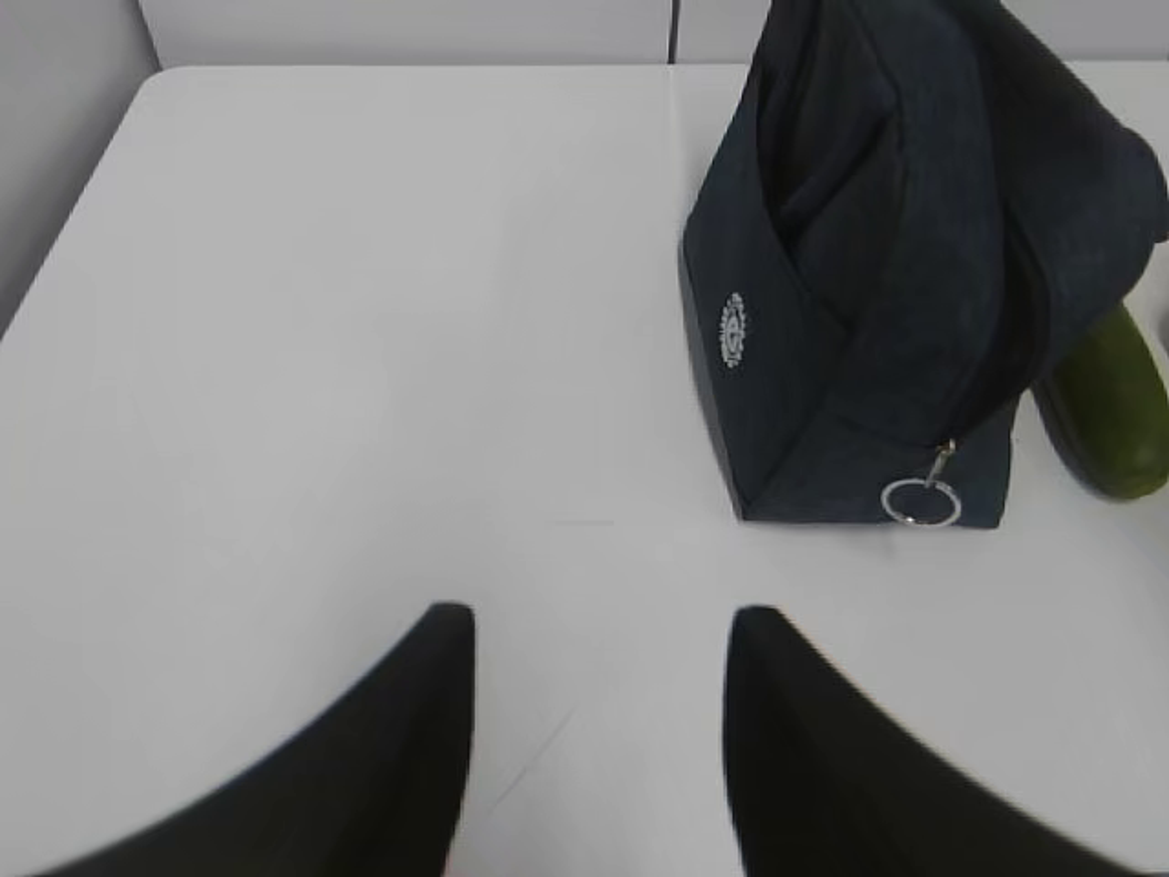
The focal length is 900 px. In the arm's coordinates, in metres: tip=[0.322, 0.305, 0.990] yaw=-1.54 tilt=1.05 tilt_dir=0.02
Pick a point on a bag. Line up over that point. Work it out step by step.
Bag: pixel (879, 274)
Where the gripper would land: below the picture
Offset right in the picture: about 0.099 m
Offset up in the picture: about 0.181 m
Picture right, in the arm's axes = (cos(yaw), sin(yaw)) = (cos(-1.54), sin(-1.54)) = (0.031, -1.000)
Picture up, in the arm's axes = (-sin(yaw), cos(yaw)) = (1.000, 0.031)
Move = offset right * picture right + offset up * picture up = 0.099 * (0.031, -1.000) + 0.181 * (1.000, 0.031) = (0.184, -0.093) m
Target = tip + move = (0.322, 0.305) + (0.184, -0.093) = (0.506, 0.212) m
Distance to move = sqrt(0.184^2 + (-0.093)^2) = 0.206 m
Lined up already (within 0.02 m)? 0.206 >= 0.02, so no
